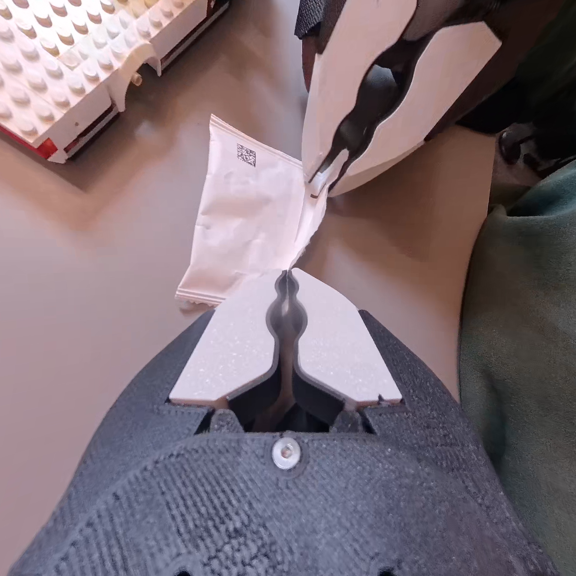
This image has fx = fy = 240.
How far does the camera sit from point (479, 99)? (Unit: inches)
about 4.5 in
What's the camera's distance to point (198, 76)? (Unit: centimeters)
about 13.6 cm
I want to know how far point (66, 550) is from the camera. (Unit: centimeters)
about 3.8 cm
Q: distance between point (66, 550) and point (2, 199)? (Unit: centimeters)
about 12.8 cm
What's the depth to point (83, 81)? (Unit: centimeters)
about 9.4 cm
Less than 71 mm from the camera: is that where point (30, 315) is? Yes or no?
no
